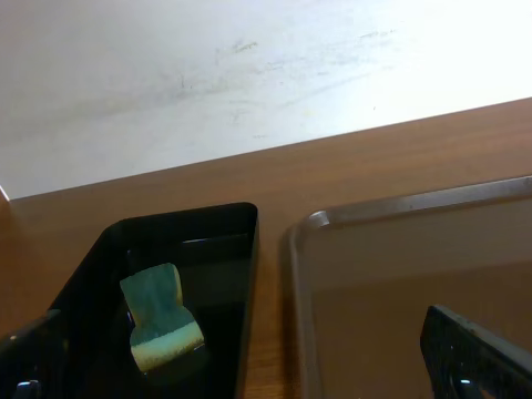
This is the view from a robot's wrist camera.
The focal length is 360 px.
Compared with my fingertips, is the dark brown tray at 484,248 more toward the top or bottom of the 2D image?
top
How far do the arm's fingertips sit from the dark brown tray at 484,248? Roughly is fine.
~31 cm
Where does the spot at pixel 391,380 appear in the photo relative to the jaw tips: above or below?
below
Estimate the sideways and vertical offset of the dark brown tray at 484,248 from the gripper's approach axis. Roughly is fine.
right: 21 cm and down: 11 cm
